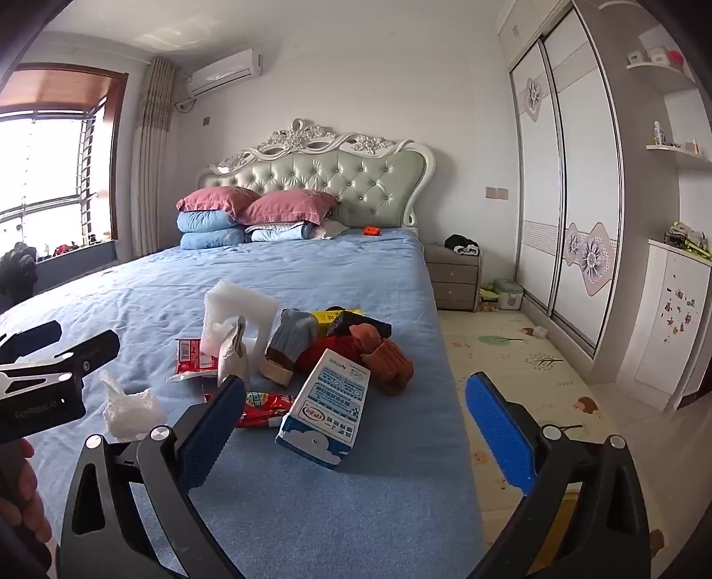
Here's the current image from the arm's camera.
Question: Okay, the spot at (179, 253) versus the spot at (274, 119): which one's closer to the camera? Reply in plain English.
Answer: Between the spot at (274, 119) and the spot at (179, 253), the nearer to the camera turns out to be the spot at (179, 253).

Question: need distance the spot at (256, 206) to the spot at (179, 253)
In metres, please. Reply in plain English.
Answer: A straight line from the spot at (256, 206) to the spot at (179, 253) would be 0.65 meters long.

Question: what depth is the spot at (256, 206) at
In metres, please. Reply in plain English.
Answer: Judging by eye, the spot at (256, 206) is 1.67 meters from the camera.

Question: Check whether the distance from the camera to the spot at (521, 203) exceeds 3.4 meters. Answer yes or no.
Answer: No.

Question: How far is the spot at (256, 133) from where the picture was taken? In metres, please. Reply in plain English.
Answer: In this image, the depth of the spot at (256, 133) is roughly 2.01 meters.

Question: Compute the depth of the spot at (403, 214) in camera coordinates. In metres, please. Reply in plain English.
Answer: The depth of the spot at (403, 214) is 1.96 meters.

Question: How far does the spot at (274, 119) sit from the spot at (473, 200)? In metres, please. Reply in plain English.
Answer: distance from the spot at (473, 200) to the spot at (274, 119) is roughly 1.83 meters

Question: Looking at this photo, what's the depth of the spot at (473, 200)? In metres, please. Reply in plain English.
Answer: The camera is separated from the spot at (473, 200) by 1.94 meters.

